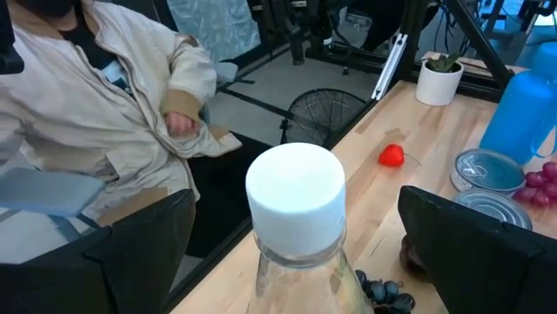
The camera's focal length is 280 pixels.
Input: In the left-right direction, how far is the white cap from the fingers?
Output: Left: 5 mm.
